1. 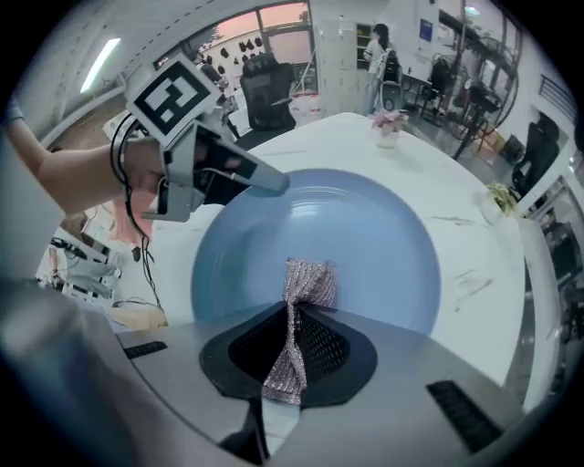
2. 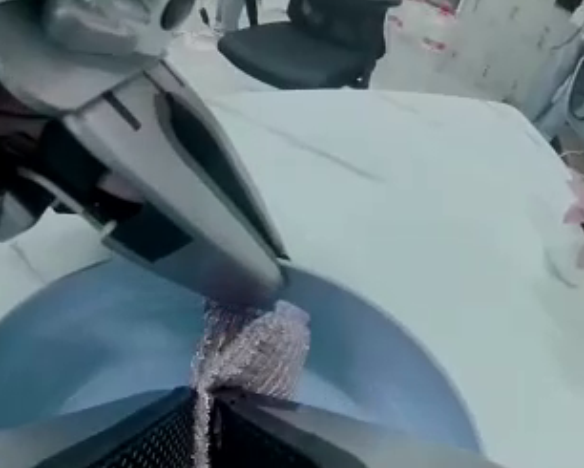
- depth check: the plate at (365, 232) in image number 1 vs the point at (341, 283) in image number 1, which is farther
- The plate at (365, 232) in image number 1.
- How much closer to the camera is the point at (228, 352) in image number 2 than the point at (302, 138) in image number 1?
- 21.2cm.
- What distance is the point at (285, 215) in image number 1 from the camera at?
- 18.4cm.
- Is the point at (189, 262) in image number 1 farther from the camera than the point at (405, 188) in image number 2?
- No.
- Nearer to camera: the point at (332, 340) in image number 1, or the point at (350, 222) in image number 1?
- The point at (332, 340) in image number 1.
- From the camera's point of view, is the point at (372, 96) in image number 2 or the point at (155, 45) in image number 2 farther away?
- The point at (372, 96) in image number 2.
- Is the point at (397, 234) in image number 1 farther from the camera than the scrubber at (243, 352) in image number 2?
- Yes.
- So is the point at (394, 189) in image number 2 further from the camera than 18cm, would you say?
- Yes.
